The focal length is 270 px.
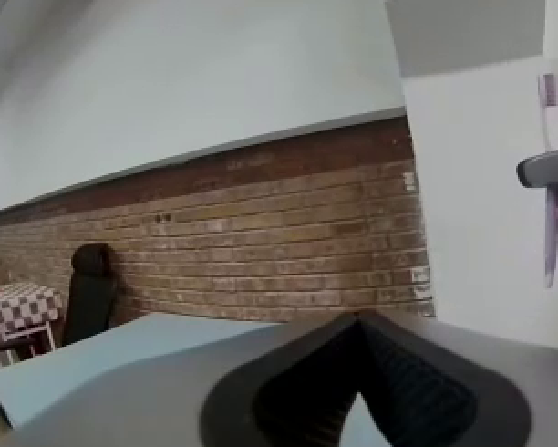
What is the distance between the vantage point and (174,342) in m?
0.968

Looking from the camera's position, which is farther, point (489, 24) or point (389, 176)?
point (389, 176)

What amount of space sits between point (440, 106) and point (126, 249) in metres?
1.509

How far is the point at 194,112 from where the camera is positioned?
96.5 centimetres

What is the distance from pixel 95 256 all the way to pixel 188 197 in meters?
0.634

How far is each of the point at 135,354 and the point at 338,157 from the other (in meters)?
0.942

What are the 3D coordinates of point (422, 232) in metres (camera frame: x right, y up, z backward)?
(0.439, -0.038, -0.779)

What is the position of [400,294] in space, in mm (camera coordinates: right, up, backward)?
(379, -240, -826)

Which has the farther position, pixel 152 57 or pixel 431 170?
pixel 152 57

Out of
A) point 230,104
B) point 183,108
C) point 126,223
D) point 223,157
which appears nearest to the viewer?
point 230,104

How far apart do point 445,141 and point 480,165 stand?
0.104 metres

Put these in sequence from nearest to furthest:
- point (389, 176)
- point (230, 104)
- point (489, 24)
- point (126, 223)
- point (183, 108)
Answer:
point (489, 24), point (389, 176), point (230, 104), point (183, 108), point (126, 223)

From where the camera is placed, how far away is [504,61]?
0.461 meters

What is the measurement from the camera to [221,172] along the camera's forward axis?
1.094 metres

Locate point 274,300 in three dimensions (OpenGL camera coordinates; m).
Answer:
(-0.021, -0.284, -1.033)

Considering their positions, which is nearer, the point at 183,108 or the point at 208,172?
the point at 183,108

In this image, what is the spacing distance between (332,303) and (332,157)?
501mm

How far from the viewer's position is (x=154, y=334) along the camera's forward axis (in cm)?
104.5

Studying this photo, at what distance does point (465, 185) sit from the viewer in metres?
0.552

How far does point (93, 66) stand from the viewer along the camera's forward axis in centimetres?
129.5

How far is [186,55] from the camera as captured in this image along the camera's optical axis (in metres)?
0.974

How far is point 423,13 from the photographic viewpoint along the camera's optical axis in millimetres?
445

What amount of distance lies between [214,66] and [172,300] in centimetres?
101.1
